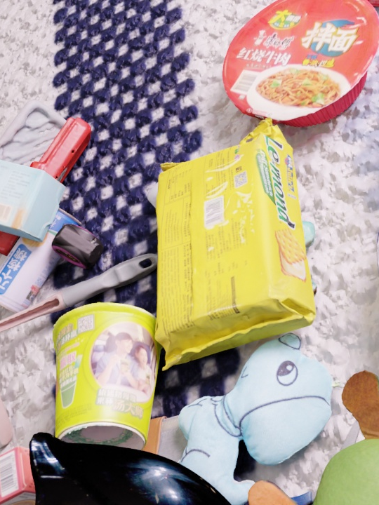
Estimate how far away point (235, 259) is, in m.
0.620
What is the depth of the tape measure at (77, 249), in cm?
76.6
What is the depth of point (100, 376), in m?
0.560
